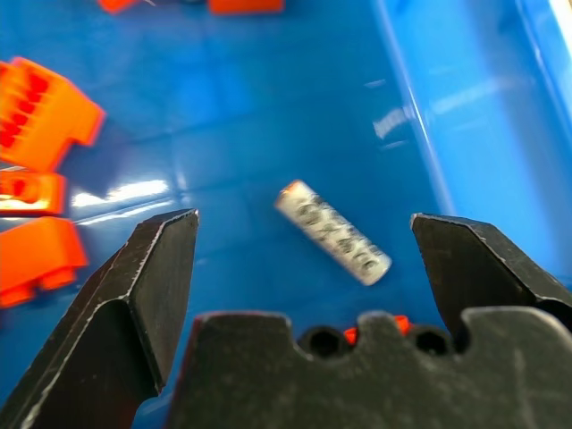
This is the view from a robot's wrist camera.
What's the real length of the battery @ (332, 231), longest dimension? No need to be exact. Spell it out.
two inches

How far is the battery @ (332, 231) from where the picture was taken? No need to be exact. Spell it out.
six inches

